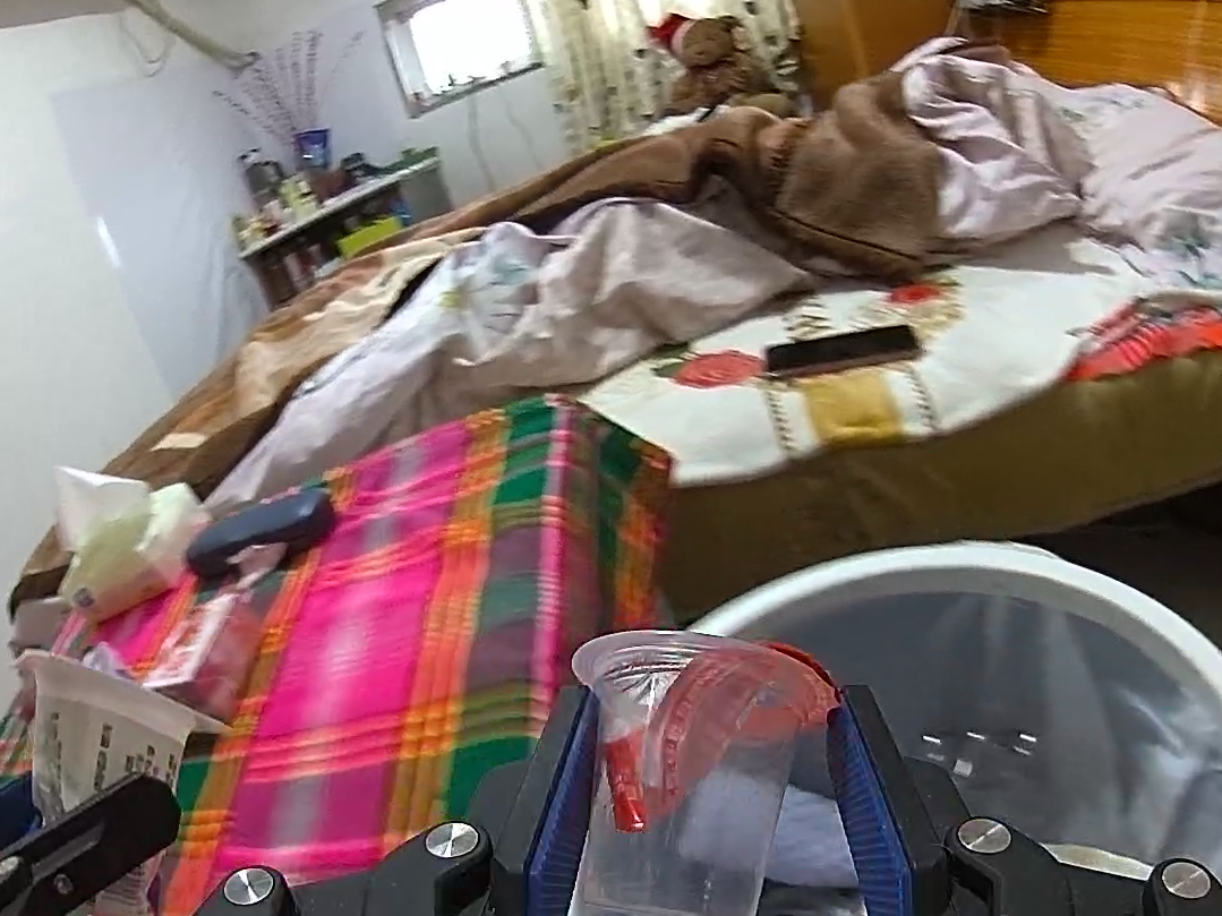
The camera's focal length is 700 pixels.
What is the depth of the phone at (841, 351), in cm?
71.4
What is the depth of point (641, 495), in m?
0.490
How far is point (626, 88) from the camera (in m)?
2.159
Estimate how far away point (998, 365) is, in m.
0.593
